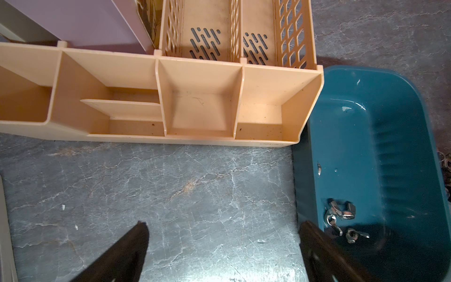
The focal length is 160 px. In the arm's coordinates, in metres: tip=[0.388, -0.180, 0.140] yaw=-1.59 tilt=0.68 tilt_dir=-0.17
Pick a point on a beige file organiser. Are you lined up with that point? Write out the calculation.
Beige file organiser: pixel (200, 97)
Spot straight below the gripper: (212, 197)
Gap right in the picture ≈ -0.020 m
Gap up in the picture ≈ 0.122 m
Picture right, in the arm's axes = (cos(yaw), sin(yaw)) = (cos(-1.59), sin(-1.59)) = (-0.019, -1.000)
Picture up, in the arm's axes = (-sin(yaw), cos(yaw)) = (1.000, -0.019)
Move = gap right × picture right + gap up × picture up = -0.020 × (-0.019, -1.000) + 0.122 × (1.000, -0.019) = (0.122, 0.018) m
New position = tip + move = (0.388, -0.180) + (0.122, 0.018) = (0.510, -0.162) m
Distance to move = √(0.122² + 0.018²) = 0.123 m
Lined up (within 0.02 m)? 0.123 ≥ 0.02, so no
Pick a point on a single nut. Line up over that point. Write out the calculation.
Single nut: pixel (351, 236)
Spot straight below the gripper: (212, 197)
Gap right in the picture ≈ 0.202 m
Gap up in the picture ≈ -0.052 m
Picture right, in the arm's axes = (cos(yaw), sin(yaw)) = (cos(-1.59), sin(-1.59)) = (-0.019, -1.000)
Picture up, in the arm's axes = (-sin(yaw), cos(yaw)) = (1.000, -0.019)
Move = gap right × picture right + gap up × picture up = 0.202 × (-0.019, -1.000) + (-0.052) × (1.000, -0.019) = (-0.056, -0.201) m
New position = tip + move = (0.388, -0.180) + (-0.056, -0.201) = (0.332, -0.381) m
Distance to move = √((-0.056)² + (-0.201)²) = 0.209 m
Lined up already (within 0.02 m)? 0.209 ≥ 0.02, so no
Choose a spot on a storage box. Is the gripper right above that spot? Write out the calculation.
Storage box: pixel (366, 146)
Spot straight below the gripper: (212, 197)
Gap right in the picture ≈ 0.252 m
Gap up in the picture ≈ 0.073 m
Picture right, in the arm's axes = (cos(yaw), sin(yaw)) = (cos(-1.59), sin(-1.59)) = (-0.019, -1.000)
Picture up, in the arm's axes = (-sin(yaw), cos(yaw)) = (1.000, -0.019)
Move = gap right × picture right + gap up × picture up = 0.252 × (-0.019, -1.000) + 0.073 × (1.000, -0.019) = (0.068, -0.253) m
New position = tip + move = (0.388, -0.180) + (0.068, -0.253) = (0.456, -0.433) m
Distance to move = √(0.068² + (-0.253)²) = 0.262 m
Lined up (within 0.02 m)? 0.262 ≥ 0.02, so no
